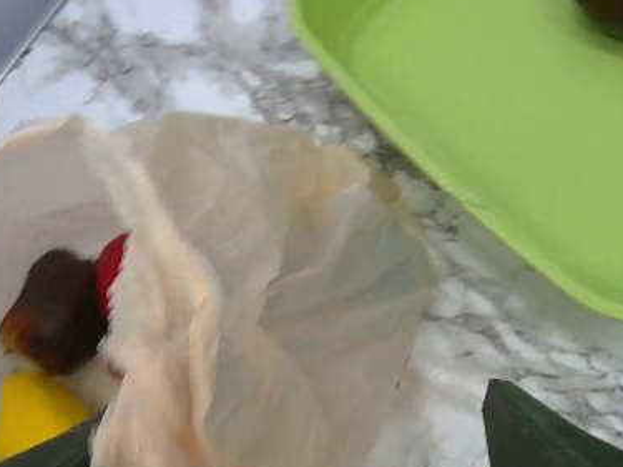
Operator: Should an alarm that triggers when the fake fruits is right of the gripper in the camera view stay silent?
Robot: yes
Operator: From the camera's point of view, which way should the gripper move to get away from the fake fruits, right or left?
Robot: right
